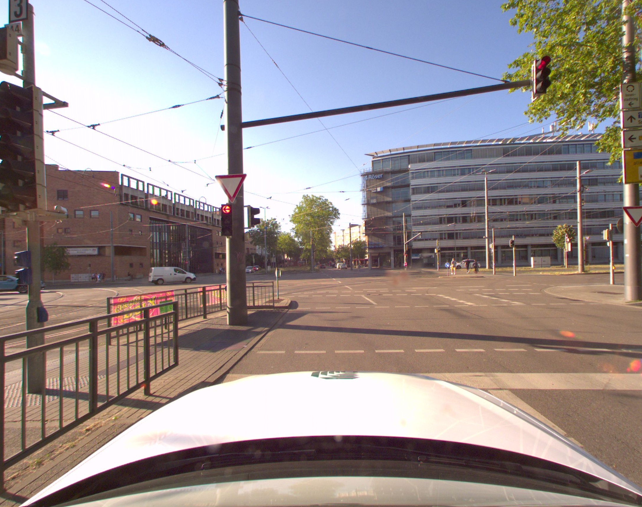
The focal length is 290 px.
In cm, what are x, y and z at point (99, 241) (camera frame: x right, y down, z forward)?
(-4084, -211, 5430)

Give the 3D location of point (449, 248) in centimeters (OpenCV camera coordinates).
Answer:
(2720, -102, 5907)

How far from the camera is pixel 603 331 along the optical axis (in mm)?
5943

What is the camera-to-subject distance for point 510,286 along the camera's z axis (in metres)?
16.6

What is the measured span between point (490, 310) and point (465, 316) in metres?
1.45

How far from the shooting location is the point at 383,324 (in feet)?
23.4

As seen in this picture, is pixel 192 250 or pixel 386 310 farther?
pixel 192 250

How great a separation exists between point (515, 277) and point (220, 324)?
23.9 m

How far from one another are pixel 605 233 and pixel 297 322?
19.3m

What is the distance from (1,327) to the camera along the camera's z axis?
884 cm

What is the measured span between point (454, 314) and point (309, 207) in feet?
220

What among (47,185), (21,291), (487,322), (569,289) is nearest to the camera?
(47,185)

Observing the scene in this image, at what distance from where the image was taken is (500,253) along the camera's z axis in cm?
5675

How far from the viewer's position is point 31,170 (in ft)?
10.9

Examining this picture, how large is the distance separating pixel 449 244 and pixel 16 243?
8402cm

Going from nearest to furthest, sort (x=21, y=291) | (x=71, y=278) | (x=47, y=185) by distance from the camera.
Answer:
(x=47, y=185), (x=21, y=291), (x=71, y=278)

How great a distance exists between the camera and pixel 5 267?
5715 cm

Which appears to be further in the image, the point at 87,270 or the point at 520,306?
the point at 87,270

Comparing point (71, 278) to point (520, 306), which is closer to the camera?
point (520, 306)

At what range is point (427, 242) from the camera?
2314 inches

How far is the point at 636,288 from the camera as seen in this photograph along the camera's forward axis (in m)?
13.1

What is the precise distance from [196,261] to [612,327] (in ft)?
215

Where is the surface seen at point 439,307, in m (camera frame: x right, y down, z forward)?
(4.05, 1.82, 9.47)
